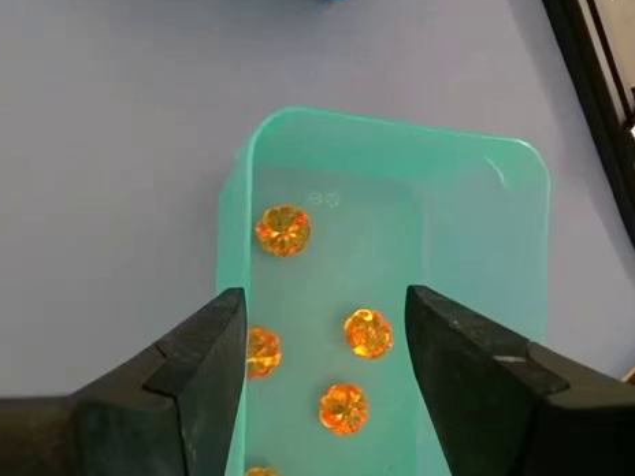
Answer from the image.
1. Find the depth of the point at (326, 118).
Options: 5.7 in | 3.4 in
5.7 in
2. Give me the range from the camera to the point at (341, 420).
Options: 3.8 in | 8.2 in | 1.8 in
8.2 in
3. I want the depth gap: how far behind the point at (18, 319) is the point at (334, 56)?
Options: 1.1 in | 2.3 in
2.3 in
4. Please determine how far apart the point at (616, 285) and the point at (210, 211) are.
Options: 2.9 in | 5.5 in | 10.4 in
10.4 in
